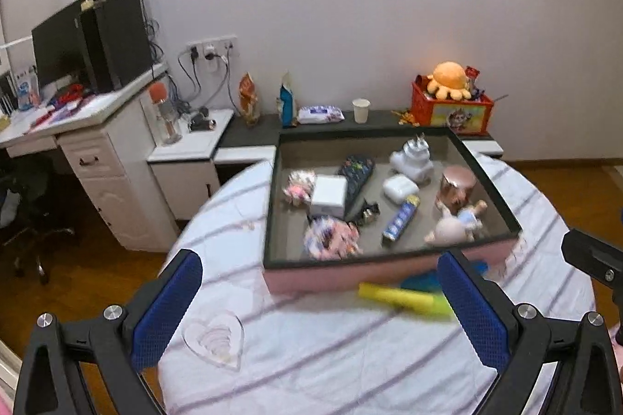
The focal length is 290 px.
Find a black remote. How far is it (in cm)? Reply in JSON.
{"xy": [356, 168], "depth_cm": 41.8}
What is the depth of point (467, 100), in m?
1.039
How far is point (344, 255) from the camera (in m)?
0.289
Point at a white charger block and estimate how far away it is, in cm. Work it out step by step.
Location: (330, 189)
Edges: (312, 195), (344, 197)
Size in the image = √((344 − 312)² + (197 − 195)²) = 32 px
Real size ≈ 3.9 cm
Distance from the camera = focal length × real size ÷ size in the image = 290 × 3.9 ÷ 32 = 35.3 cm
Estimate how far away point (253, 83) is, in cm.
122.5
